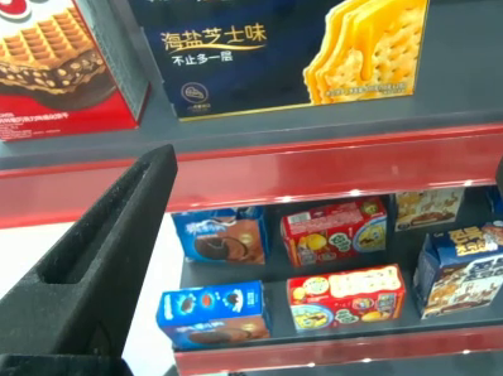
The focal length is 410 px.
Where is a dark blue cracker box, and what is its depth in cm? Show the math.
Pixel: (278, 30)
Endpoints: (144, 36), (422, 36)
Size in pixels = 422 - 144 = 278 px
Actual size: about 15.4 cm
Depth = focal length * actual size / size in pixels = 410 * 15.4 / 278 = 22.7 cm
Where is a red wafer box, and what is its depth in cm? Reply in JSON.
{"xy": [24, 42], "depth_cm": 21.0}
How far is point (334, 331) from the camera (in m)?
0.54
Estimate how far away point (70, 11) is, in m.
0.20
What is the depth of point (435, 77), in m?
0.27
